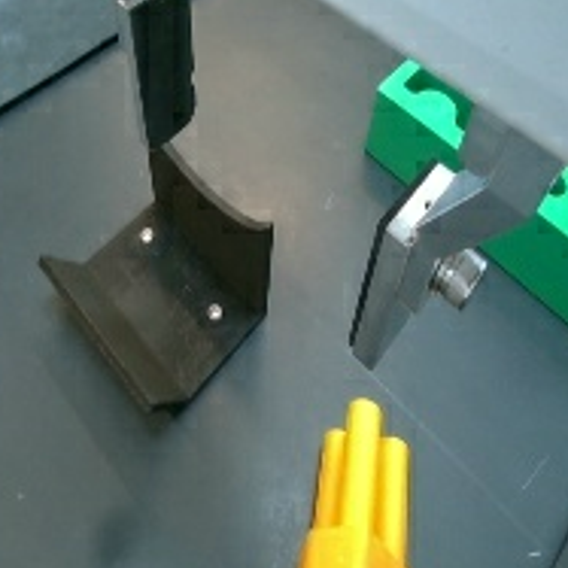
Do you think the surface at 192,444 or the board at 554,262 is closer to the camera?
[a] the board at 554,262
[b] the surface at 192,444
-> b
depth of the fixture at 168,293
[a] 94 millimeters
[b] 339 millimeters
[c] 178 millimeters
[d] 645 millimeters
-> b
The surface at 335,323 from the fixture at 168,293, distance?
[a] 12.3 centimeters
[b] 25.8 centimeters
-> a
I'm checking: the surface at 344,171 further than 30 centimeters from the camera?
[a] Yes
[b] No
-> a
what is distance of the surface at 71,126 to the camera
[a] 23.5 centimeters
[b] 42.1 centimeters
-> b
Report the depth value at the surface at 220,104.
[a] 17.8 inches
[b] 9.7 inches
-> a
